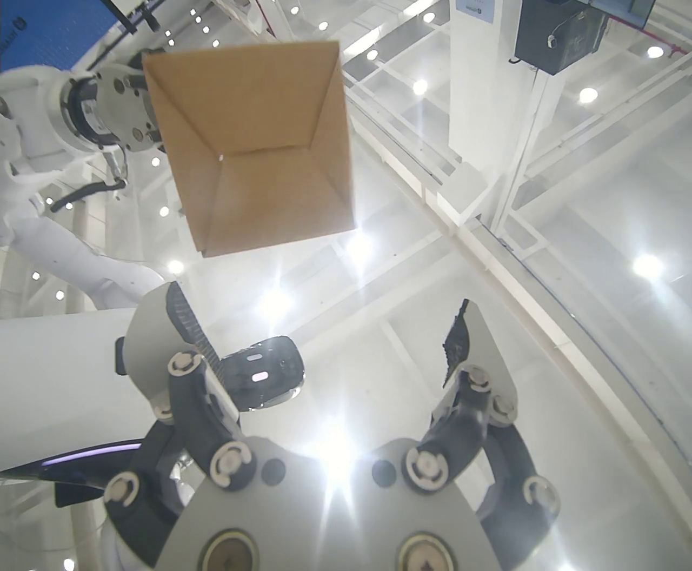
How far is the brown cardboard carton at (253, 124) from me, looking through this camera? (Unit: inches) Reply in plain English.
The depth of the brown cardboard carton at (253, 124) is 4.2 inches.
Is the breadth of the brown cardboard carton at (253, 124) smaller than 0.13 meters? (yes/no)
yes
